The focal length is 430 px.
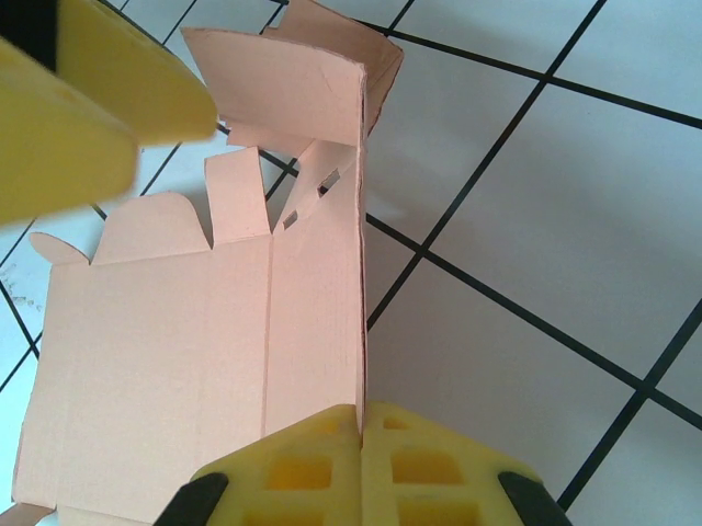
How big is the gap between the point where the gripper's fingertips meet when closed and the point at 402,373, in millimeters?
97

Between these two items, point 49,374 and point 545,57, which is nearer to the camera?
point 545,57

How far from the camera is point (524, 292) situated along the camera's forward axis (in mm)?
176

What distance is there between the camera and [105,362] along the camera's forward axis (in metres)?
0.252

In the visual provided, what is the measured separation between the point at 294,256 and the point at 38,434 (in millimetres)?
198

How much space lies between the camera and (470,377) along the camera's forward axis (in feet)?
0.573

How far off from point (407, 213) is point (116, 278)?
7.25 inches

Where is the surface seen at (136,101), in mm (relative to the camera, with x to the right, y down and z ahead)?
(-74, -57, 148)

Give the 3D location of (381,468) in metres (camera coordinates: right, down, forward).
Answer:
(0.005, 0.030, 0.065)

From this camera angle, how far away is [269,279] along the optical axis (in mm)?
223

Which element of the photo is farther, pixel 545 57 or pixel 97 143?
pixel 545 57

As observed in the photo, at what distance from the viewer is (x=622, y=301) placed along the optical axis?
16.0 cm

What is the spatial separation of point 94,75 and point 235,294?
0.394 feet

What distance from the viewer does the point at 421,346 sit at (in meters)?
0.187

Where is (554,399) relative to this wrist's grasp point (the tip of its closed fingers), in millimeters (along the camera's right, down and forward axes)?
(74, 15, 67)

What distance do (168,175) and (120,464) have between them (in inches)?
7.15

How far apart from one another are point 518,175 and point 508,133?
0.076ft

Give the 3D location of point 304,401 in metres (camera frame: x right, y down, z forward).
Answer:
(-0.020, 0.057, 0.185)

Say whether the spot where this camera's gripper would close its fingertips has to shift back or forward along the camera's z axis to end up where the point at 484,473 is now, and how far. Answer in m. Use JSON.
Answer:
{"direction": "back", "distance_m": 0.031}

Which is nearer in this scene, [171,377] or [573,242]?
[573,242]

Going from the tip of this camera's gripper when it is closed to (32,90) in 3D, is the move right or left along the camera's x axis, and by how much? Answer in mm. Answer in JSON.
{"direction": "left", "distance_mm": 55}

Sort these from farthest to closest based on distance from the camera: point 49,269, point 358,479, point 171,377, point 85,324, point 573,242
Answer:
point 49,269
point 85,324
point 171,377
point 573,242
point 358,479

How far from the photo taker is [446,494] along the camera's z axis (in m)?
0.058

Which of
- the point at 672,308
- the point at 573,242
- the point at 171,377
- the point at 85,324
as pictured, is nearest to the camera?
the point at 672,308

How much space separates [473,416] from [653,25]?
18.6 centimetres

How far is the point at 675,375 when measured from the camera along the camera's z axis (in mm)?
147

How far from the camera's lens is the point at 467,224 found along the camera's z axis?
19.6 centimetres
